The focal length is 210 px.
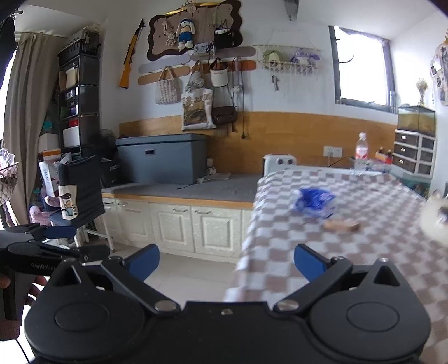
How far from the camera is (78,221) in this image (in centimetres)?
115.6

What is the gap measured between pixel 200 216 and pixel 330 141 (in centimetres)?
121.0

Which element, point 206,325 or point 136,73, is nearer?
point 206,325

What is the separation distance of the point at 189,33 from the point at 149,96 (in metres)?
0.720

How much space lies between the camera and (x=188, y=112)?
1638mm

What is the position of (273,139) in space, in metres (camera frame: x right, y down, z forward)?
(0.368, -0.457, 1.665)

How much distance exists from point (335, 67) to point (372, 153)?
2.658 feet

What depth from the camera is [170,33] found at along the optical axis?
1.496 metres

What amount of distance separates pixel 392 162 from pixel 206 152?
1555mm

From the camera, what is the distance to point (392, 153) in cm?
123.9

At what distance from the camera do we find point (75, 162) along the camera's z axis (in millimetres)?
1112

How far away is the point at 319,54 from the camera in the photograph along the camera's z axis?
1.347 meters

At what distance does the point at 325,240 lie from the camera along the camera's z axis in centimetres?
39.6

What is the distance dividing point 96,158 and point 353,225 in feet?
5.184

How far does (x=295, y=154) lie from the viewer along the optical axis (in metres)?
1.658

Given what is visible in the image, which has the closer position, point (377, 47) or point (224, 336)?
point (224, 336)

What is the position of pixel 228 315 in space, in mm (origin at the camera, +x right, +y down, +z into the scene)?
(0, 35, 53)

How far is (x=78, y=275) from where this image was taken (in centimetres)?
6.4

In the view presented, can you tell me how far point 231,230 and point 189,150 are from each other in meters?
0.640

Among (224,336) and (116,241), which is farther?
(116,241)

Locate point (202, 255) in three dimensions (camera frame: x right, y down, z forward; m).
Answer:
(-0.190, 0.450, 1.496)
